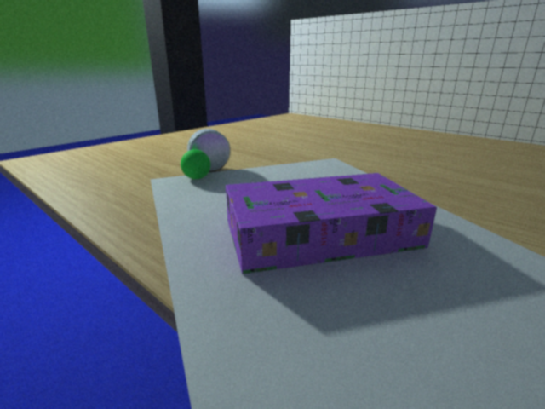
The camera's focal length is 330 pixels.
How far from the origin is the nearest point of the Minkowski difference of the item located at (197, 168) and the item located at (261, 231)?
17 centimeters
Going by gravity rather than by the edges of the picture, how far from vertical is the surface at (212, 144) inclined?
0 deg
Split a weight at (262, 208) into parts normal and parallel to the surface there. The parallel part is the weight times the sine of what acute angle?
0 deg
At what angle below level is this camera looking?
24 deg
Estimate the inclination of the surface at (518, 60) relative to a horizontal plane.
90 deg
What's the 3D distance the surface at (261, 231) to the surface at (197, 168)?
31 centimeters
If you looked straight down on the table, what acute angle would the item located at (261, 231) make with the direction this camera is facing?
76 deg
